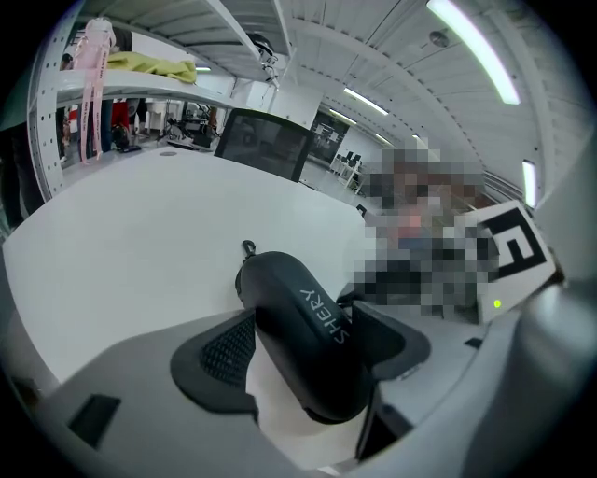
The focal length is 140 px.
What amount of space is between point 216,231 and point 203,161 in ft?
1.125

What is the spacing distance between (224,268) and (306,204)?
0.922ft

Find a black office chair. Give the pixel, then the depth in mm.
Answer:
(266, 146), 664 mm

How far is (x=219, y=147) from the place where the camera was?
61.0 centimetres

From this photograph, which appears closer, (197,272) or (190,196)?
(197,272)

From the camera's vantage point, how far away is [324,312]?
107mm

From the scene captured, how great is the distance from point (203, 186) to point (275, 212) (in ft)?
0.566

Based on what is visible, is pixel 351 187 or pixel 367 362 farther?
pixel 351 187

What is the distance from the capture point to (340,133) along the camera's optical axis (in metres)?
4.553

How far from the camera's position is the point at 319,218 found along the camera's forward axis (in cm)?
35.1

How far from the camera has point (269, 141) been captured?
65.9 cm

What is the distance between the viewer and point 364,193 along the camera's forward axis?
17.079 feet

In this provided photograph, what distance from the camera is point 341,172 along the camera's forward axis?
520.5 cm

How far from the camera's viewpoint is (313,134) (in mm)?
676

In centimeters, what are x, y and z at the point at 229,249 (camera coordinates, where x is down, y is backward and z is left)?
(1.6, -18.0, 9.8)

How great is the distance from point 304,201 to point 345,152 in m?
5.502

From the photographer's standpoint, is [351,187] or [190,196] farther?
[351,187]

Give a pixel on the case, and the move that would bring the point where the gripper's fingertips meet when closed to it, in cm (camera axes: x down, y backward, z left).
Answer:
(308,326), offset (1.5, 1.1, 0.3)

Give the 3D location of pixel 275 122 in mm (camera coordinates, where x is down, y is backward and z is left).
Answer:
(-626, -633, 139)
